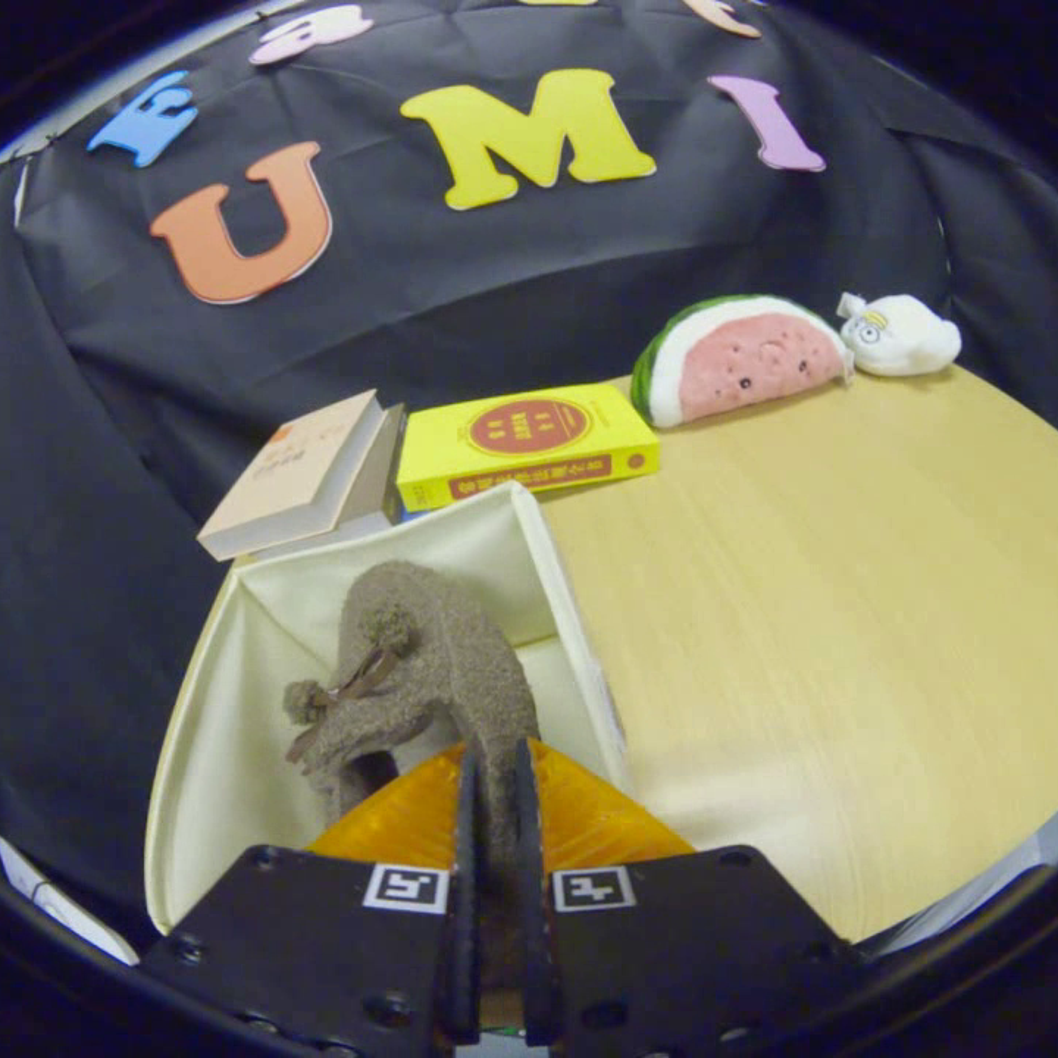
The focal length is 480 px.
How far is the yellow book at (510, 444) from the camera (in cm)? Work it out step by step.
Actual size ≈ 26.4 cm
Edge pixels: (400, 463), (645, 423)
Size in the image = √((645 − 400)² + (463 − 423)²) = 248 px
Depth = focal length × actual size / size in the image = 480 × 26.4 / 248 = 51.1 cm
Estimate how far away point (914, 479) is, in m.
0.35
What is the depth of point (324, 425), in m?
0.55
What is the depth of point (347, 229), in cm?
57.1
